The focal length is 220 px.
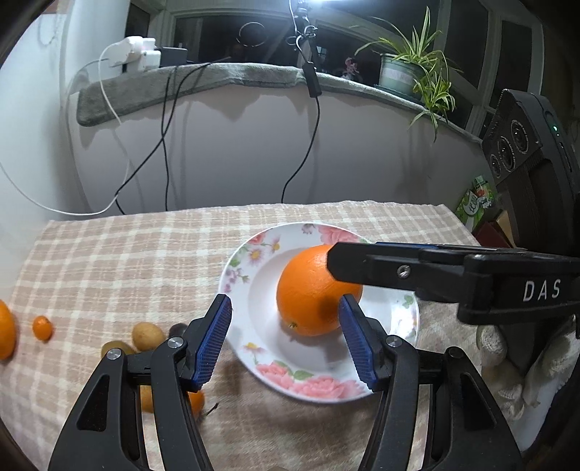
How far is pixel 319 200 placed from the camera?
0.532 metres

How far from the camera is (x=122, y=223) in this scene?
0.241m

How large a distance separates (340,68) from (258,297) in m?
1.179

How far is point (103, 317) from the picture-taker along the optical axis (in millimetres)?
151

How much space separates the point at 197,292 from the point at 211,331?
12.2cm

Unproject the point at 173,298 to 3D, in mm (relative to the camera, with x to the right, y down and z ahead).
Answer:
(-106, 55, 186)

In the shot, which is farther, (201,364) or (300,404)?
(300,404)

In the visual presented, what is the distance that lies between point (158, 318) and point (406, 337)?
0.217 metres

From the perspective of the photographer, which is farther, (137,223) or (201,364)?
(137,223)

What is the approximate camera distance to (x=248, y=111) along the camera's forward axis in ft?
1.146

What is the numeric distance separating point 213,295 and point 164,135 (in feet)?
0.858

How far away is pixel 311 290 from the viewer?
14.3 centimetres

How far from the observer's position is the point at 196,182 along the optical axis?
422mm

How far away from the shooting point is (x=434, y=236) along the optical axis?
0.327 m

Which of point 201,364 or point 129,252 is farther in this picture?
point 129,252

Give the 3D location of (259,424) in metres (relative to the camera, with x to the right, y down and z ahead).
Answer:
(-0.019, 0.132, 0.119)

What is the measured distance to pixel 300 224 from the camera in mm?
237

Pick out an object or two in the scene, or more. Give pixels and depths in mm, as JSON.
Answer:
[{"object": "tan oval fruit", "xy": [147, 335], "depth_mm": 136}, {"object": "white flowered plate", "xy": [254, 290], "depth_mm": 190}, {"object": "large orange", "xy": [308, 290], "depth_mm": 144}, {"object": "potted plant", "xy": [402, 73], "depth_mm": 374}]
